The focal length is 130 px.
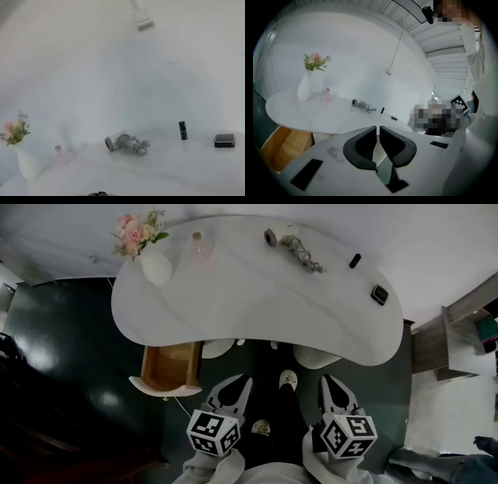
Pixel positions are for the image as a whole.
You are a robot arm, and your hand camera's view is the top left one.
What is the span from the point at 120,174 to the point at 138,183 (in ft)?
0.278

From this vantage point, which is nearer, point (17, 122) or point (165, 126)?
point (17, 122)

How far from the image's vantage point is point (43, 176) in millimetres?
470

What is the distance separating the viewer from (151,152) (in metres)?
0.468

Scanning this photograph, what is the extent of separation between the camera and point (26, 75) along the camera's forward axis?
887 millimetres

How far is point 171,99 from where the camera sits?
2.254ft

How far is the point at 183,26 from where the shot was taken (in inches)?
25.68

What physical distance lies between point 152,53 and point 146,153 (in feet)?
1.649

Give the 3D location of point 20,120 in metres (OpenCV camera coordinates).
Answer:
(-0.454, 0.081, 0.470)

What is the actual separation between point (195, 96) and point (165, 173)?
477 mm

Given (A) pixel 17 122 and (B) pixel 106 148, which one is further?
(B) pixel 106 148

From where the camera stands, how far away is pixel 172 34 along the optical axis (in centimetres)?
66.8

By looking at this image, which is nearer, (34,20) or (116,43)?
(116,43)

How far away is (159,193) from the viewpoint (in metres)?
0.251

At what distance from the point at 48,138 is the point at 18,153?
439mm

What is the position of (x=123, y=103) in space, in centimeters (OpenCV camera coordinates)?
(0.8, 2.8, 74.3)

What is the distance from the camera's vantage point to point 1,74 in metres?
0.962
